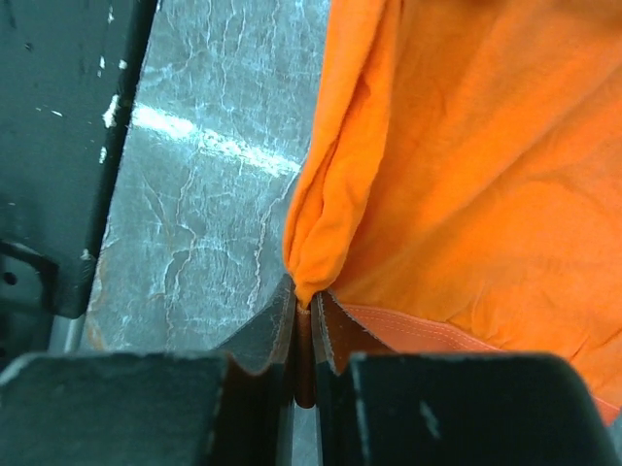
> How far from the camera would you say the surface at <307, 115> is?
Options: 14.3 centimetres | 9.6 centimetres
14.3 centimetres
> Now find how far the surface at <181, 159> is from the surface at <189, 83>.
Options: 2.9 centimetres | 6.4 centimetres
2.9 centimetres
> need distance the surface at <146, 155> to the surface at <115, 116>
1.9 centimetres
